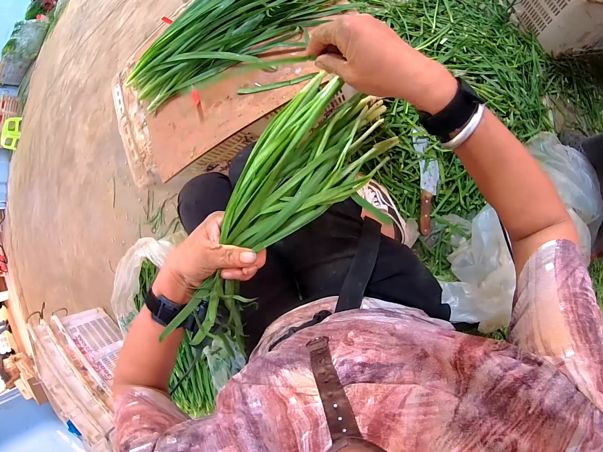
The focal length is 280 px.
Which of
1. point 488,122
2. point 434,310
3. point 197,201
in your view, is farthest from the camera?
point 197,201

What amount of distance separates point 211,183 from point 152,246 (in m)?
0.331

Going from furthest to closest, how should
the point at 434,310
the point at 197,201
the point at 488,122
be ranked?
the point at 197,201 → the point at 434,310 → the point at 488,122

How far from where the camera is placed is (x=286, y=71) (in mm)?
400

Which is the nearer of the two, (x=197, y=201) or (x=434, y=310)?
(x=434, y=310)

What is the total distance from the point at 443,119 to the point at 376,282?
0.235 meters

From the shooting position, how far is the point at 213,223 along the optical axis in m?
0.282

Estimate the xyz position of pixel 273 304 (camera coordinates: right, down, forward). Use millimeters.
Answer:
(-52, 143, 483)

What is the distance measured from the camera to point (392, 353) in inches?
8.15

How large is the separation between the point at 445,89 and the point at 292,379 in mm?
274

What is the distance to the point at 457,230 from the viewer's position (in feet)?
2.194

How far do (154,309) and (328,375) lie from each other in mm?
207

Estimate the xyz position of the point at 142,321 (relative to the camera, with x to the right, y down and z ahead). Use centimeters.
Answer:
(-18.6, 11.0, 26.8)

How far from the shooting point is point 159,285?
0.281 meters

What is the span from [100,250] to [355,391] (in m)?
1.377

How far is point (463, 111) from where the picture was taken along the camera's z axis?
178mm

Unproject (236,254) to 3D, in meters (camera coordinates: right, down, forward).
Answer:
(-0.065, 0.028, 0.266)

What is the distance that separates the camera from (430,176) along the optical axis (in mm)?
642

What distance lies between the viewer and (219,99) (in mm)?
435

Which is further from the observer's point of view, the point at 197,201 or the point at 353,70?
the point at 197,201

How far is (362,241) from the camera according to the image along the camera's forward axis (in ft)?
1.260

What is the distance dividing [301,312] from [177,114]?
1.388ft
